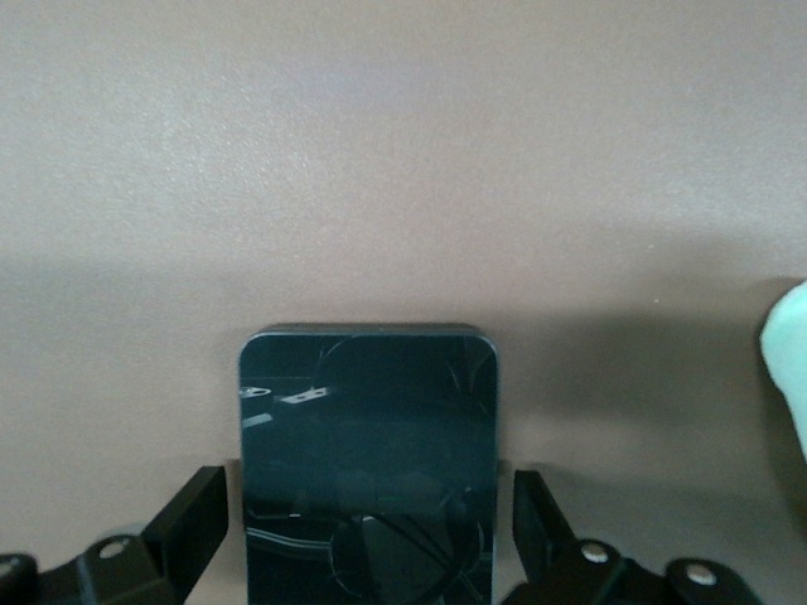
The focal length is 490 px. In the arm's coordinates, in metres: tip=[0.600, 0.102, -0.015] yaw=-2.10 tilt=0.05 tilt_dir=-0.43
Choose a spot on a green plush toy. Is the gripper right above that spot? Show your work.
Green plush toy: pixel (786, 327)
Where the gripper would land: (374, 481)
Gap right in the image ≈ 0.121 m
Gap up in the image ≈ 0.053 m
Image right, in the arm's axes = (cos(yaw), sin(yaw)) = (cos(-2.10), sin(-2.10)) = (-0.505, -0.863)
Image up, in the arm's axes = (-sin(yaw), cos(yaw)) = (0.863, -0.505)
Move = gap right · image right + gap up · image up = 0.121 · (-0.505, -0.863) + 0.053 · (0.863, -0.505) = (-0.015, -0.131) m
Target = tip + move = (0.600, 0.102) + (-0.015, -0.131) = (0.585, -0.029) m
Distance to move = √((-0.015)² + (-0.131)²) = 0.132 m
Lined up (within 0.02 m)? 0.132 ≥ 0.02, so no
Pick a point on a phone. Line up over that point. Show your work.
Phone: pixel (371, 453)
Where the gripper would land: (374, 481)
Gap right in the image ≈ 0.001 m
Gap up in the image ≈ 0.020 m
Image right, in the arm's axes = (cos(yaw), sin(yaw)) = (cos(-2.10), sin(-2.10)) = (-0.505, -0.863)
Image up, in the arm's axes = (-sin(yaw), cos(yaw)) = (0.863, -0.505)
Move = gap right · image right + gap up · image up = 0.001 · (-0.505, -0.863) + 0.020 · (0.863, -0.505) = (0.017, -0.011) m
Target = tip + move = (0.600, 0.102) + (0.017, -0.011) = (0.617, 0.091) m
Distance to move = √(0.017² + (-0.011)²) = 0.02025 m
Already lined up (within 0.02 m)? 0.02025 ≥ 0.02, so no
